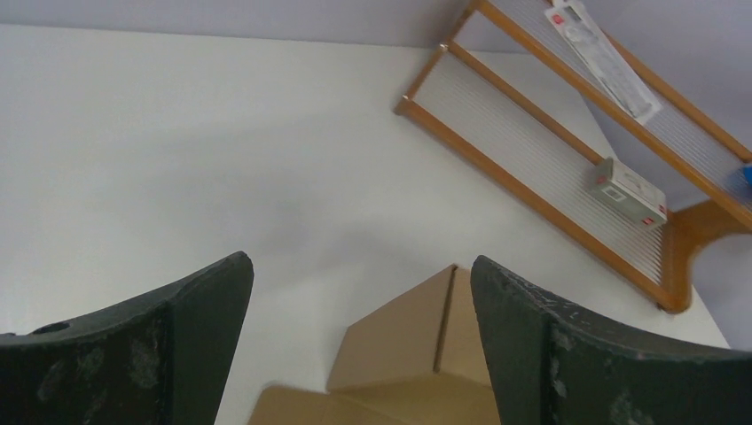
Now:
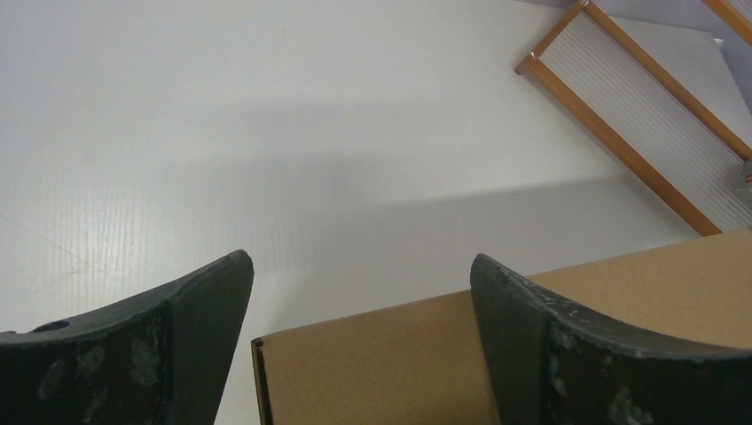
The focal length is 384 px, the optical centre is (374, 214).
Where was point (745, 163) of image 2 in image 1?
[596, 166]
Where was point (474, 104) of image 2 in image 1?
[359, 150]
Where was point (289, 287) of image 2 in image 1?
hidden
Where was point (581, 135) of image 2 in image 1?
[459, 163]
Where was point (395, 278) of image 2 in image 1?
[301, 332]
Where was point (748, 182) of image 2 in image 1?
[599, 184]
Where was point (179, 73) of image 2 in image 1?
[42, 163]
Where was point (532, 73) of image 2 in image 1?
[409, 114]
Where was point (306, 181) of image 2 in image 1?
[198, 254]
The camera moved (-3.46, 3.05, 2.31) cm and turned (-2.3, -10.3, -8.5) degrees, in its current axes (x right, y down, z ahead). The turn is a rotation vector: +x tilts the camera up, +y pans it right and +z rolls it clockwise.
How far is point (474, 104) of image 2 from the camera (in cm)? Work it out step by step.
In image 1: (359, 150)
Lens distortion: small
With the camera's turn undone = (359, 150) rotated by (2.3, 10.3, 8.5) degrees = (439, 137)
Disparity in x = 439 − 474 = -35 px
Pixels from centre = 439 − 374 = 65 px
Depth = (focal length × move right − pixels from centre × move ahead) / disparity = (384 × (-3.46) − 65 × 2.31) / (-35) = (-1328.64 − 150.15) / (-35) = -1478.79 / (-35) = 42.3 cm
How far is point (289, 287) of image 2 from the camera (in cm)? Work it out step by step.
In image 1: hidden, so can't triangulate
Depth ≈ 29.8 cm
